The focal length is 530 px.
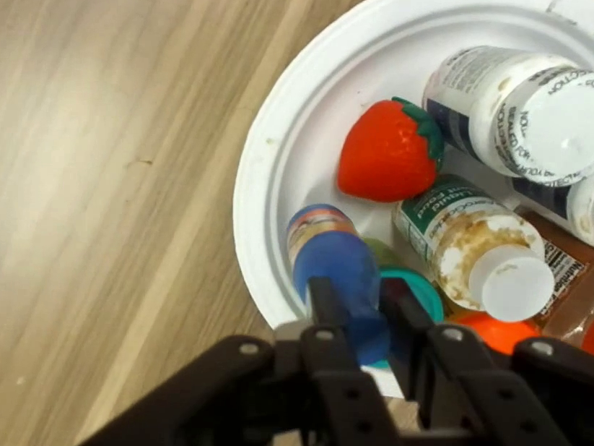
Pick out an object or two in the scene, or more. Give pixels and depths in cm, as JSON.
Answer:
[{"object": "toy strawberry", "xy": [387, 153], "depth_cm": 22.9}, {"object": "narrow-capped bottle", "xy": [470, 244], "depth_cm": 20.7}]

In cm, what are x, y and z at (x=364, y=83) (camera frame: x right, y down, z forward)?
(3.1, -6.6, 25.4)

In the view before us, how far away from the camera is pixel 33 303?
0.923ft

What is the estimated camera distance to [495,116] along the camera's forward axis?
195mm

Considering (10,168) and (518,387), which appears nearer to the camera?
(518,387)

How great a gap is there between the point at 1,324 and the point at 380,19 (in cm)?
25.1

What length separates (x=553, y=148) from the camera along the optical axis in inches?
7.38

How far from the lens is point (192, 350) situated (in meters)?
0.301

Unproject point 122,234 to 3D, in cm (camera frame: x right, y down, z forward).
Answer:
(-9.2, 0.6, 27.3)

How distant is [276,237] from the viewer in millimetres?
267

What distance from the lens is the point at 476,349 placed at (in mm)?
123

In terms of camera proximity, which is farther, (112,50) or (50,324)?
(50,324)

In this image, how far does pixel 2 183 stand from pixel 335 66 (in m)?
0.173

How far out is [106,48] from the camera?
0.242 metres

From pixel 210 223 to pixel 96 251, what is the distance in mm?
63

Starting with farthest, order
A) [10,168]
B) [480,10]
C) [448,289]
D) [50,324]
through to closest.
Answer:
[50,324] > [10,168] > [480,10] > [448,289]

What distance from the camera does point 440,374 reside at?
0.119 metres

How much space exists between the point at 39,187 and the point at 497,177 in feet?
0.764
